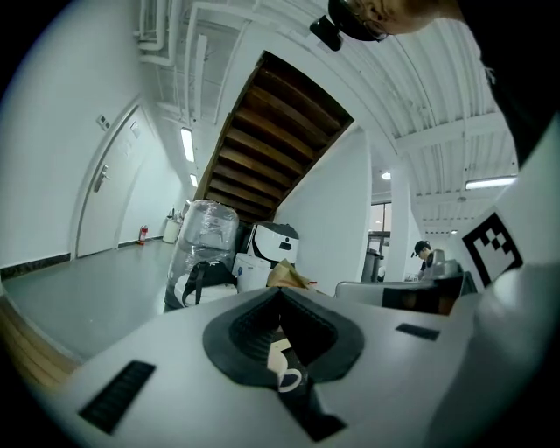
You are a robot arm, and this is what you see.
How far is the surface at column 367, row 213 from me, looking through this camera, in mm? 1087 mm
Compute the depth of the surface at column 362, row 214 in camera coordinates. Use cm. 110.3 cm
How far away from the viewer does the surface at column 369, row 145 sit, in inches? 49.7 in
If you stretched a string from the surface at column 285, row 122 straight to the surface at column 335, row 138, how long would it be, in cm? 67.8 cm
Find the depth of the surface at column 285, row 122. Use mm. 1352 mm
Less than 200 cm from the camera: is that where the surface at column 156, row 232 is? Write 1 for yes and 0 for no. 0
